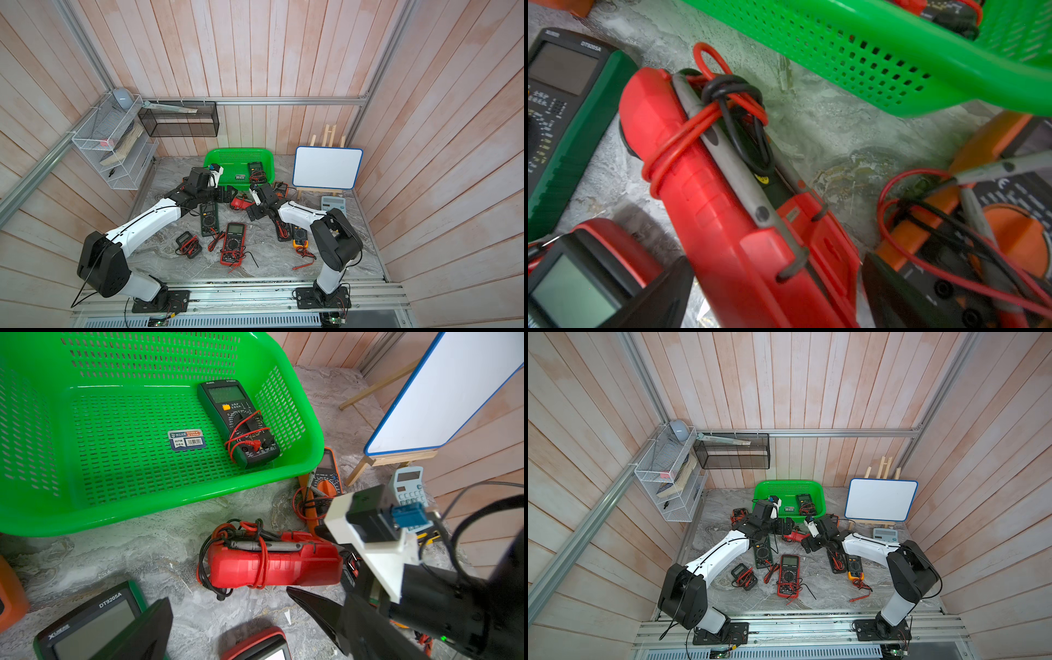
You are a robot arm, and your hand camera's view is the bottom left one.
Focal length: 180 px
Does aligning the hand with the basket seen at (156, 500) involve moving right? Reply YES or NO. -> NO.
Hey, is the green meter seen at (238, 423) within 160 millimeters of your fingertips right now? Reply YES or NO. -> NO.
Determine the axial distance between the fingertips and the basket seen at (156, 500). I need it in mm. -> 88 millimeters ahead.
